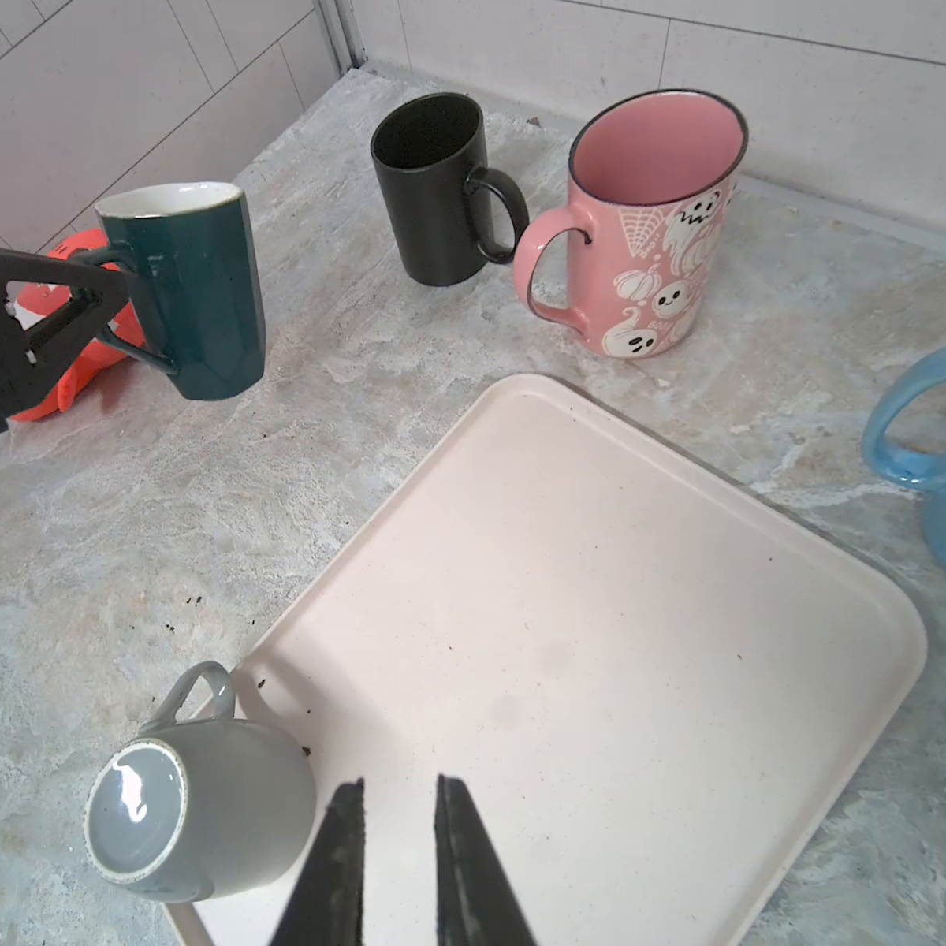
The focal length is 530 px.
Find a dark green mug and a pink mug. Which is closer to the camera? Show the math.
Dark green mug: pixel (175, 228), depth ≈ 26.9 cm
Pink mug: pixel (653, 159), depth ≈ 31.7 cm
Depths: 26.9 < 31.7
Answer: dark green mug
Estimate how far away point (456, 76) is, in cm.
57.4
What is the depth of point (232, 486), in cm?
42.3
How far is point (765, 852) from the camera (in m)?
0.249
